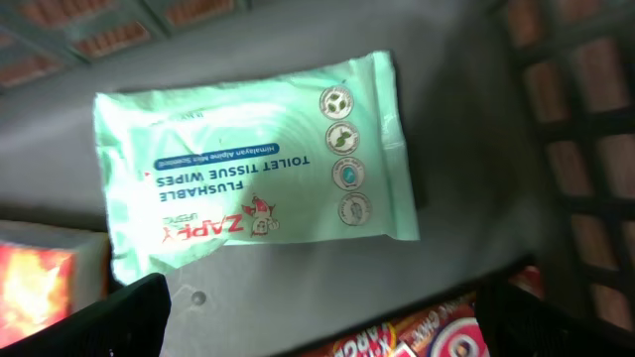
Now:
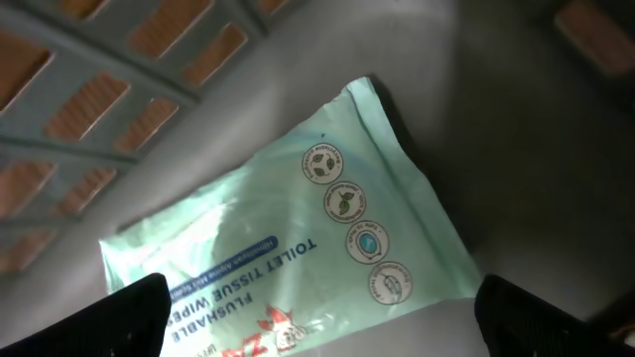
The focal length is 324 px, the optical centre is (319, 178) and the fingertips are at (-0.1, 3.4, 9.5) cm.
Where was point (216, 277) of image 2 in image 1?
[216, 160]
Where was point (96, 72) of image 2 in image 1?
out of view
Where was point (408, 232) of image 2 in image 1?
[379, 177]
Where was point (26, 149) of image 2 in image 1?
out of view
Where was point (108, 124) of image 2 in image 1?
out of view
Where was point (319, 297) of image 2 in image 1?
[299, 202]
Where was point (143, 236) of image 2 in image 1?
[153, 104]
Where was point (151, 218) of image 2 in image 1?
[164, 92]
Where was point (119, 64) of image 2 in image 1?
out of view
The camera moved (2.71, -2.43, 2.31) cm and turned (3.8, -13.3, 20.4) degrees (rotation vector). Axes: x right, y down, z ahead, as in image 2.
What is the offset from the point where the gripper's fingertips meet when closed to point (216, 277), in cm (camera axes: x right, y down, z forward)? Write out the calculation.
Same point in image 1: (216, 160)
Lens distortion: small
Corrected for the turn = (216, 160) rotated by (-3.8, 13.3, -20.4) degrees = (297, 204)
Disparity in x = 297 - 216 = 81 px
Pixels from centre = 297 - 319 = -22 px
Depth = (focal length · move right - pixels from centre · move ahead) / disparity = (324 · 2.71 - (-22) · 2.31) / 81 = (878.04 - (-50.82)) / 81 = 928.86 / 81 = 11.5 cm
Right of the camera = (x - centre x) · depth / focal length = (216 - 319) · 11.5 / 324 = -3.7 cm
Down from the camera = (y - centre y) · depth / focal length = (277 - 178) · 11.5 / 324 = 3.5 cm
From the fingertips = (right, down, depth) - fingertips = (-3.7, 3.5, 11.5) - (-0.1, 3.4, 9.5) = (-3.6, 0.1, 2.0) cm
If I closed now, would that point be between the fingertips? no
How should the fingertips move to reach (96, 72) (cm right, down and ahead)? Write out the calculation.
Same point in image 1: out of view, so can't triangulate
Depth by eye ≈ 8.5 cm
Right of the camera = (x - centre x) · depth / focal length = (96 - 319) · 8.5 / 324 = -5.9 cm
Down from the camera = (y - centre y) · depth / focal length = (72 - 178) · 8.5 / 324 = -2.8 cm
From the fingertips = (right, down, depth) - fingertips = (-5.9, -2.8, 8.5) - (-0.1, 3.4, 9.5) = (-5.8, -6.2, -1.0) cm
If I closed now, would that point be between the fingertips? no
